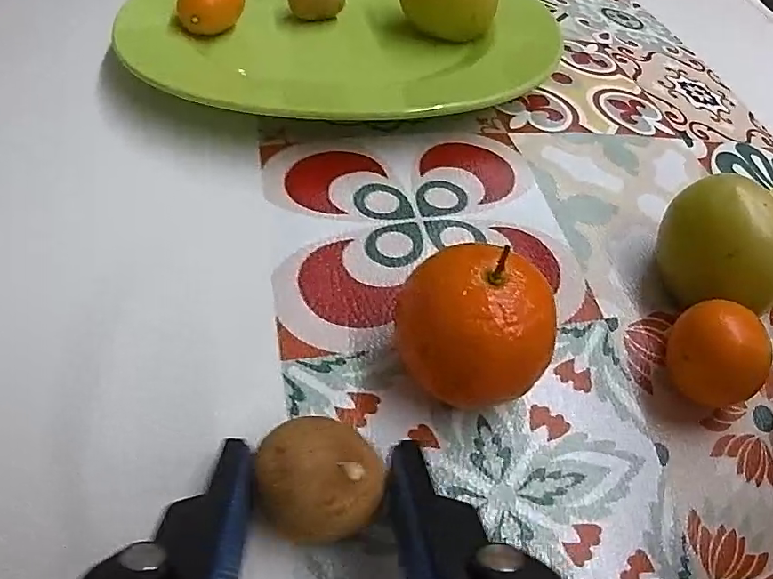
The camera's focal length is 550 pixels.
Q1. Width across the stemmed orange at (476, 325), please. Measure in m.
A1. It's about 0.038 meters across.

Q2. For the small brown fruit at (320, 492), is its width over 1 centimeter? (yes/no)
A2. yes

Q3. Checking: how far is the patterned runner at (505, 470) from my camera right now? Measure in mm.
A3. The camera is 127 millimeters from the patterned runner at (505, 470).

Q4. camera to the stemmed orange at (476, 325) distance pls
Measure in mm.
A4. Around 114 millimeters.

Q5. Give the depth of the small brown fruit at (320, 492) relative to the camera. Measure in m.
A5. It's 0.101 meters away.

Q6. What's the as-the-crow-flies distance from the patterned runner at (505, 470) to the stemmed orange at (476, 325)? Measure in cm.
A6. About 4.0 centimeters.

